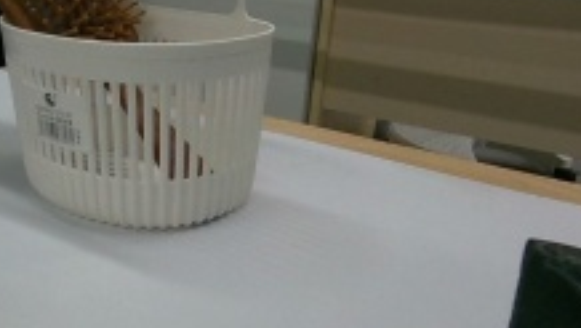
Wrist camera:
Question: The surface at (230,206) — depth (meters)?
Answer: Approximately 0.328 meters

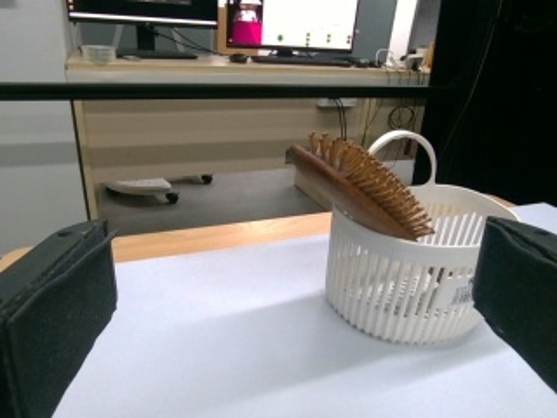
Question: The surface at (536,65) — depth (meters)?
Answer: Approximately 1.396 meters

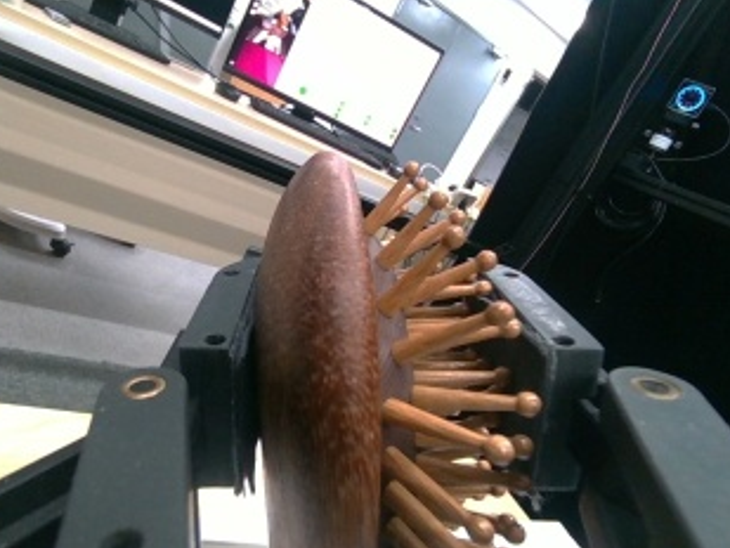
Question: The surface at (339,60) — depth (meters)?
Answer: Approximately 1.574 meters

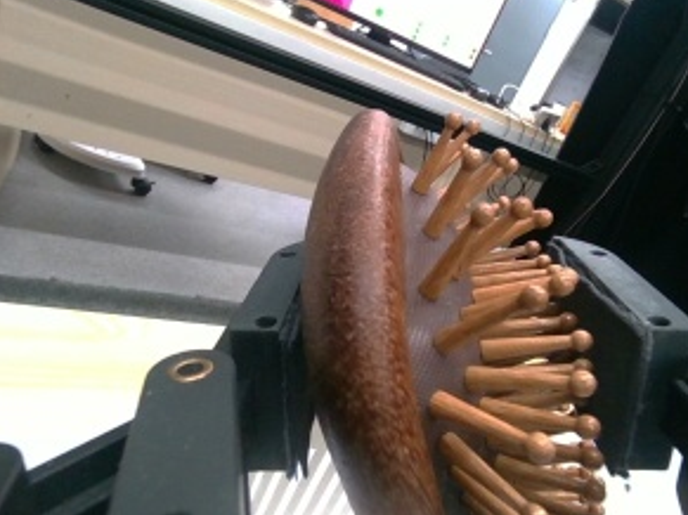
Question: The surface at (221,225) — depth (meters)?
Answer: Approximately 1.785 meters

